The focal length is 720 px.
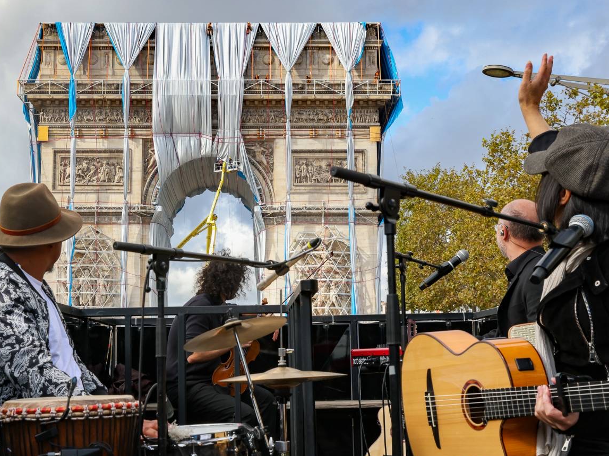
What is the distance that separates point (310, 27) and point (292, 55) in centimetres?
164

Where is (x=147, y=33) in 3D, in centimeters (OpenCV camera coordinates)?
(-630, -783, 2856)

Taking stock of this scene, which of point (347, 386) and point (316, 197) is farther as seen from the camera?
point (316, 197)

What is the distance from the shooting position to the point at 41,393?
302 cm

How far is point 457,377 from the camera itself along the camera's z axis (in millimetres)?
2914

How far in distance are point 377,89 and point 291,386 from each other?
2559 centimetres

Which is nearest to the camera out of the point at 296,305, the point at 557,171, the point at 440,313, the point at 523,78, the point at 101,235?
the point at 557,171

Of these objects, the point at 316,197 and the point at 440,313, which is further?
the point at 316,197

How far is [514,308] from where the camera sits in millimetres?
3676

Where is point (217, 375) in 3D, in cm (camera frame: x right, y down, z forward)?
(-71, 121, 585)

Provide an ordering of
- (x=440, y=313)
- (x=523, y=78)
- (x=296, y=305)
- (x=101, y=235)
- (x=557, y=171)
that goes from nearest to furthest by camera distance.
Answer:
(x=557, y=171) → (x=523, y=78) → (x=296, y=305) → (x=440, y=313) → (x=101, y=235)

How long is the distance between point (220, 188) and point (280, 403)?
2236 cm

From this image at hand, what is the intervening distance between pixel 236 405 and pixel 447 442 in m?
2.31

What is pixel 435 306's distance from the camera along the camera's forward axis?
104 ft

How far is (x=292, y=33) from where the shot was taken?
28786 millimetres

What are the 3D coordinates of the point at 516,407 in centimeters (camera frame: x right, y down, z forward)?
(75, 63, 256)

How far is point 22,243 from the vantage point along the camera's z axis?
3.59m

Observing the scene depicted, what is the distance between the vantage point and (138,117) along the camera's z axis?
27940 mm

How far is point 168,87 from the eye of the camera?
2759 centimetres

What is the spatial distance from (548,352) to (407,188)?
0.76 m

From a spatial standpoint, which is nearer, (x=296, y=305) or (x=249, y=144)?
(x=296, y=305)

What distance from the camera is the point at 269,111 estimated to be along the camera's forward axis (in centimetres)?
2848

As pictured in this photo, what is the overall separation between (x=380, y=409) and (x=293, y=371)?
3.29m
